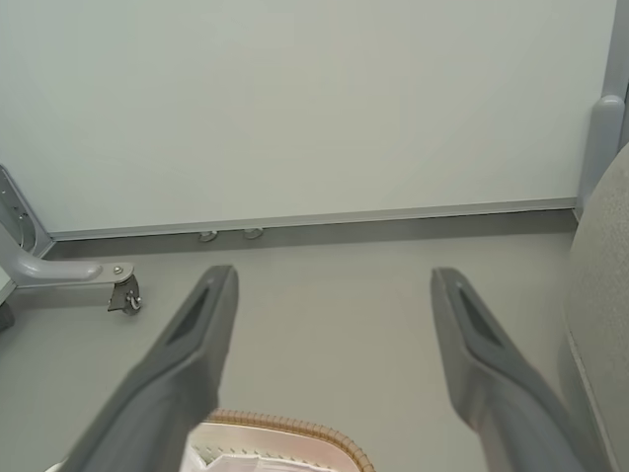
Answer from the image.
What's the camera's distance to pixel <351, 257>?
Options: 83 cm | 41 cm | 169 cm | 20 cm
83 cm
What's the camera's distance to pixel <495, 127>?
Options: 68 cm | 43 cm
68 cm
What's the camera's distance to pixel <115, 186>?
Options: 83 cm | 39 cm
83 cm
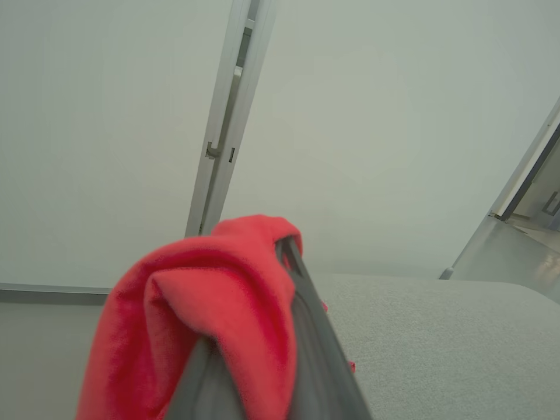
What's the camera's distance to pixel <190, 104>?
Options: 58 cm | 119 cm
58 cm
What's the camera's distance to pixel <288, 76>?
Options: 34 cm | 62 cm
62 cm
What's the camera's distance to pixel <459, 179>?
Options: 26 cm | 93 cm | 49 cm | 14 cm
93 cm
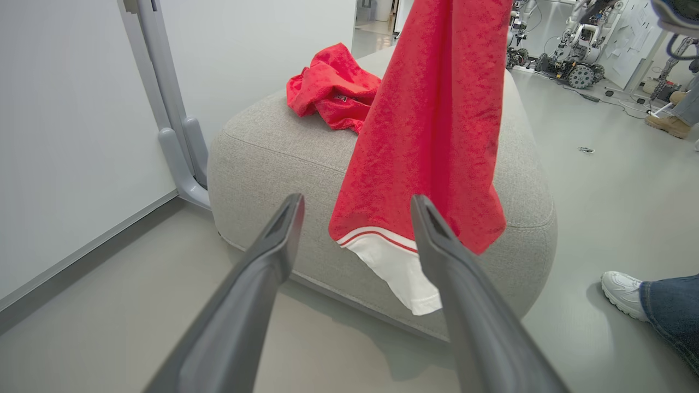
What's the camera's distance to pixel <550, 93>?
Options: 128 cm | 210 cm | 78 cm
210 cm
What's the camera's distance to pixel <514, 230>?
Options: 31 cm | 15 cm
31 cm
What's the camera's distance to pixel <294, 359>?
Options: 46 cm | 97 cm | 204 cm | 431 cm
46 cm
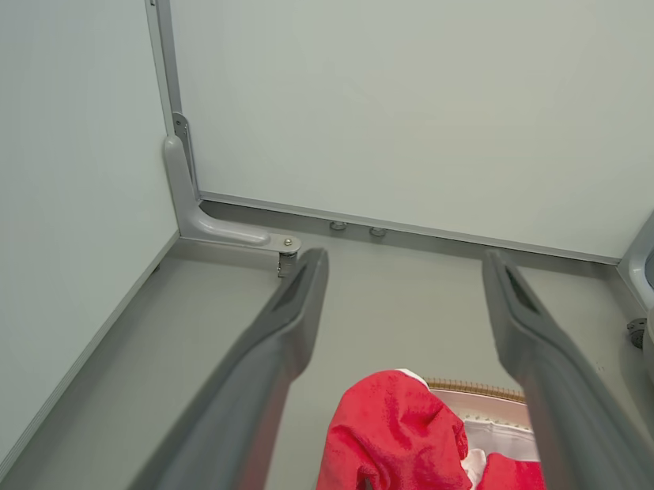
What's the camera's distance to pixel <460, 222>?
Options: 128 cm | 77 cm
77 cm
What's the camera's distance to pixel <623, 133>?
Options: 20 cm | 35 cm | 61 cm | 104 cm
61 cm
What's the camera's distance to pixel <381, 356>?
Options: 64 cm | 42 cm | 99 cm
64 cm
